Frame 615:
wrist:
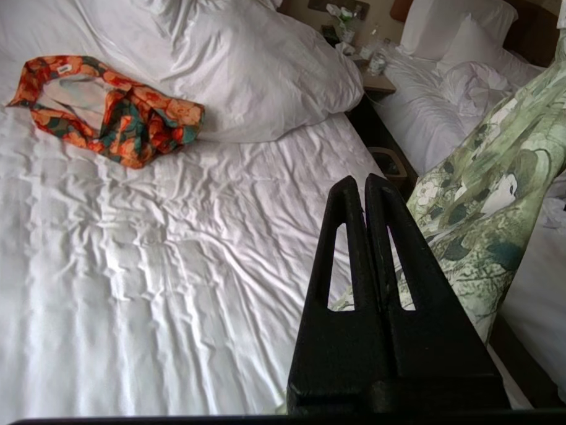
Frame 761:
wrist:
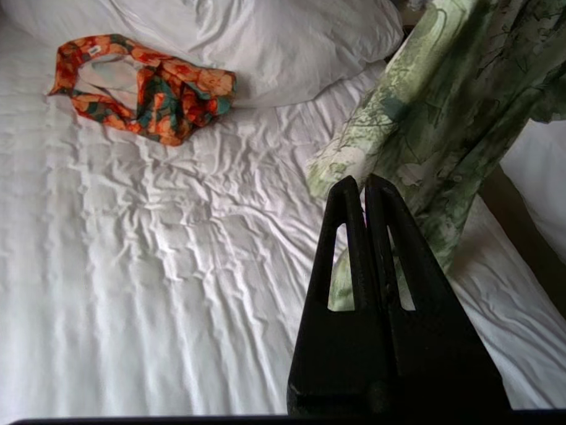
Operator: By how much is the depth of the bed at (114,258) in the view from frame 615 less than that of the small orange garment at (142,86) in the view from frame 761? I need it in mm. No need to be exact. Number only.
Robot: 126
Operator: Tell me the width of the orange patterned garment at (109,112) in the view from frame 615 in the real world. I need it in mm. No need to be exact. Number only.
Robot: 205
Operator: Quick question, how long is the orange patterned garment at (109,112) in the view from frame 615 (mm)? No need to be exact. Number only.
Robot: 429
